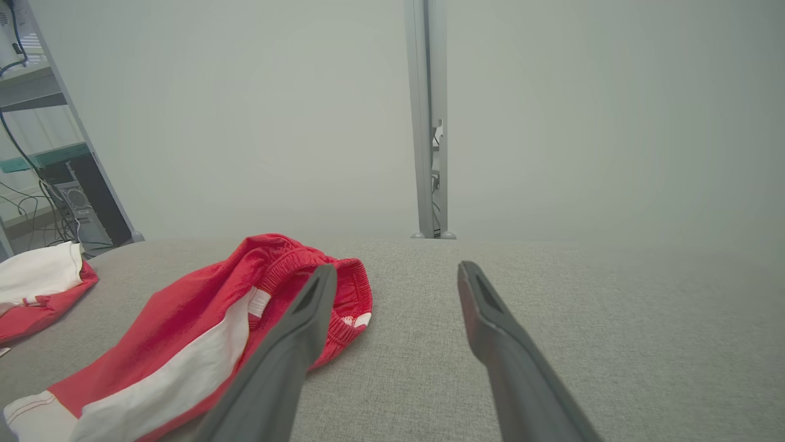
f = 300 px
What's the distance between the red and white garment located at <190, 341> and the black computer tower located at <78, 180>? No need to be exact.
184 cm
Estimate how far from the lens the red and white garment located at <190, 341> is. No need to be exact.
20 cm
